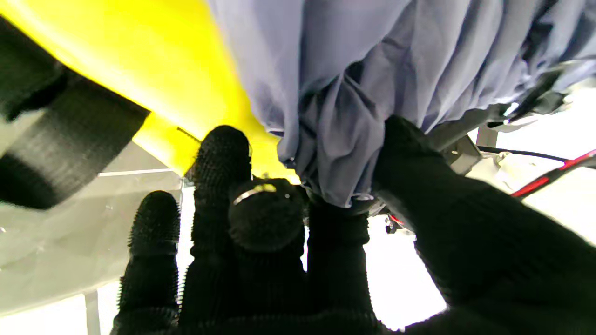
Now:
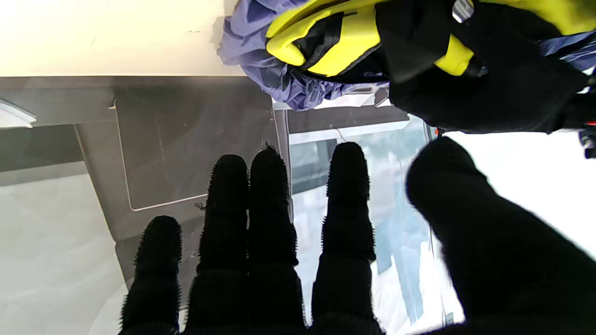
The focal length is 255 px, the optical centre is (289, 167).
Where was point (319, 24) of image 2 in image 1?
moved
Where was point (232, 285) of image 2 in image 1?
on the gripper
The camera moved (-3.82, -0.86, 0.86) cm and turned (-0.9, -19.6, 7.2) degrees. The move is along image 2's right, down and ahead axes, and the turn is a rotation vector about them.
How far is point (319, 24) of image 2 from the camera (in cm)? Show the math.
In image 1: it moved, so can't triangulate
Estimated depth ≈ 20.7 cm
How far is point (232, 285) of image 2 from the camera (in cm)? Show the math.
In image 1: it moves with the camera, so can't triangulate
Estimated depth ≈ 8.3 cm
